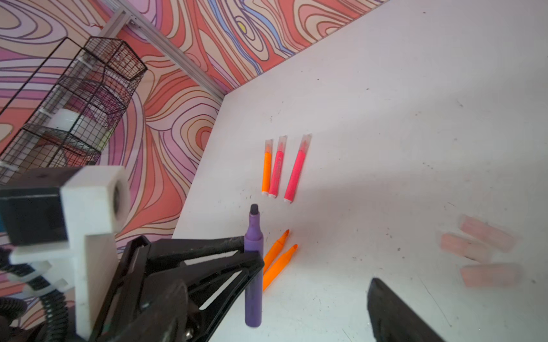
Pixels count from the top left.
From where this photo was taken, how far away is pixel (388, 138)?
339 millimetres.
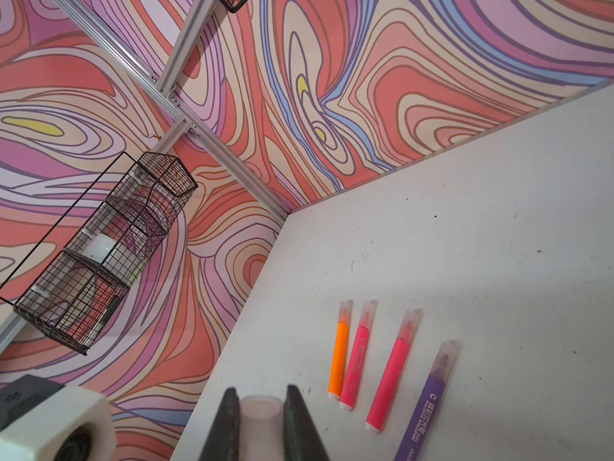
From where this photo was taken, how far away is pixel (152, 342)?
614 millimetres.
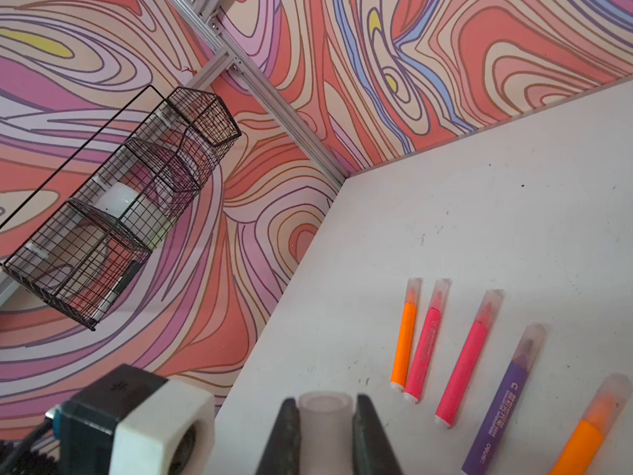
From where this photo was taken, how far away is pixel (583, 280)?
330 millimetres.
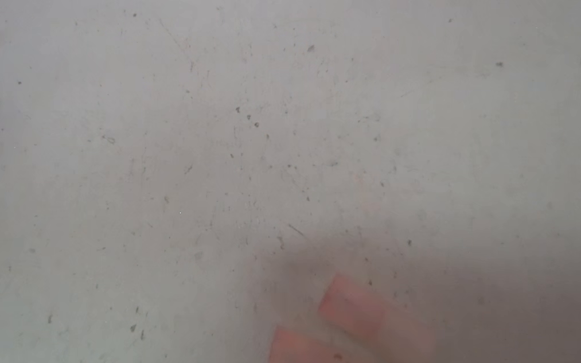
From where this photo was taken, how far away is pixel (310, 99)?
184 millimetres.
